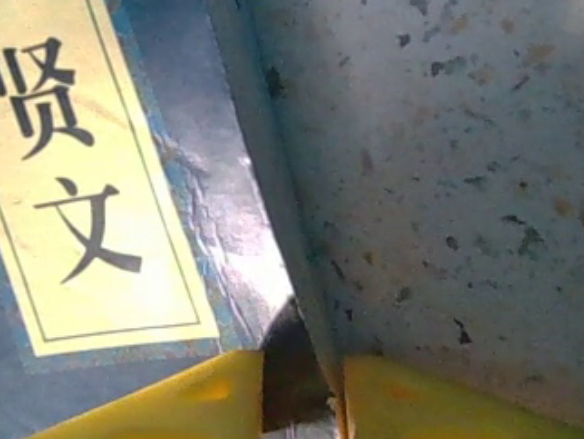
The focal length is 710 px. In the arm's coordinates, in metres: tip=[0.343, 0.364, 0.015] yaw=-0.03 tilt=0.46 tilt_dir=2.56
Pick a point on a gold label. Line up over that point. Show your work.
Gold label: at (4, 28)
Spot straight below the gripper: (307, 388)
Gap right in the image ≈ -0.036 m
Gap up in the image ≈ 0.047 m
Image right, in the arm's axes = (cos(yaw), sin(yaw)) = (cos(-0.03), sin(-0.03)) = (1.000, -0.030)
Image up, in the arm's axes = (-sin(yaw), cos(yaw)) = (0.030, 1.000)
Move = gap right × image right + gap up × image up = -0.036 × (1.000, -0.030) + 0.047 × (0.030, 1.000) = (-0.035, 0.048) m
New position = tip + move = (0.343, 0.364) + (-0.035, 0.048) = (0.308, 0.412) m
Length of the move = √((-0.035)² + 0.048²) = 0.059 m
Lined up before the move (within 0.02 m)? 0.059 ≥ 0.02, so no
